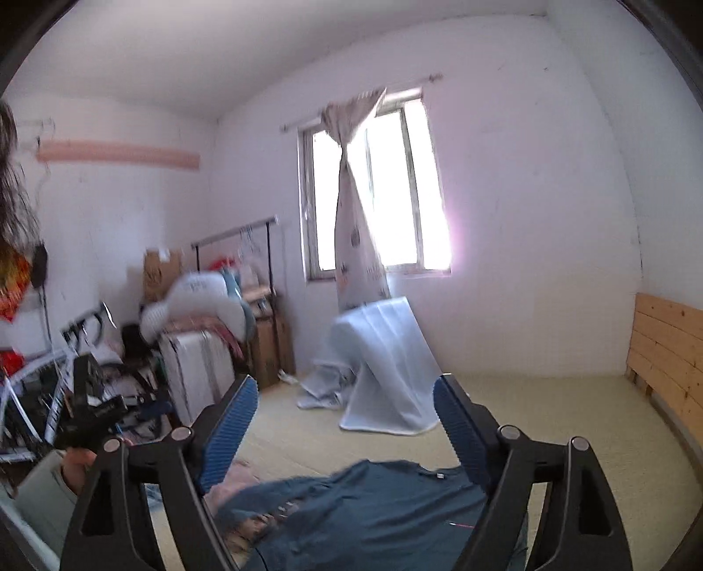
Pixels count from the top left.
Q1. Do you think pixel column 389, row 432 or the clothes rail at column 237, row 233 is closer to the camera?
A1. pixel column 389, row 432

Q2. Pixel column 272, row 252 vs pixel column 162, row 338: how much deeper into the scene is the first in m?
A2. 0.65 meters

Q3. What depth would a depth sensor at the camera report for pixel column 213, row 346 in m?
A3. 1.31 meters

